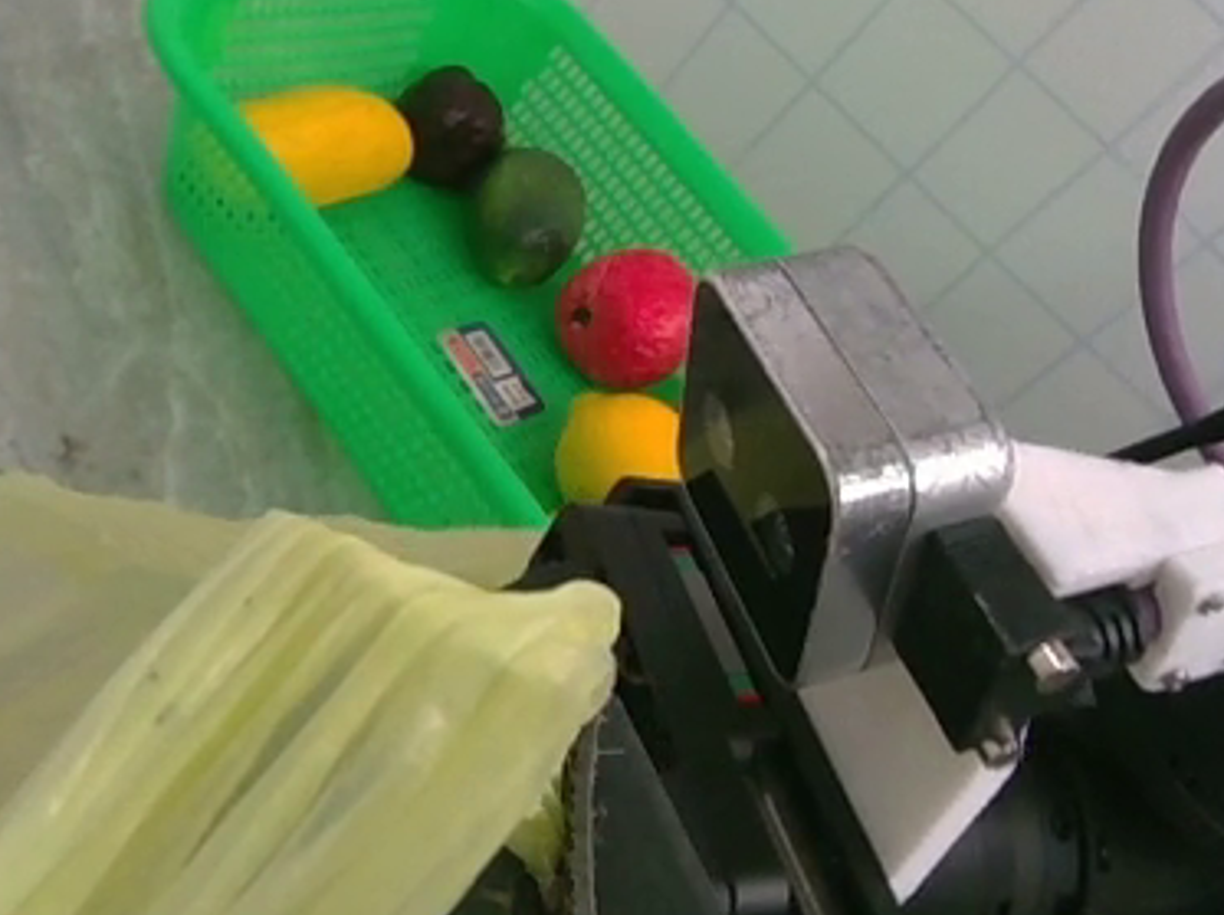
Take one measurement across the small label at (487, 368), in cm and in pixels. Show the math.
Actual size ≈ 5.3 cm
Opposite edges: (460, 329), (522, 418)
Size in pixels = sqrt((522 - 460)^2 + (418 - 329)^2) = 108 px
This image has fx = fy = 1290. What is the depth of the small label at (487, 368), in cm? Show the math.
Depth = focal length * actual size / size in pixels = 1290 * 5.3 / 108 = 63.3 cm
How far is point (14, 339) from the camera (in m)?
0.49
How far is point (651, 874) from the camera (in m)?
0.07
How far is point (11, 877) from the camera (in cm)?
8.7
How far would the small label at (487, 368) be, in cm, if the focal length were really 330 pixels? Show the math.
Depth = focal length * actual size / size in pixels = 330 * 5.3 / 108 = 16.2 cm
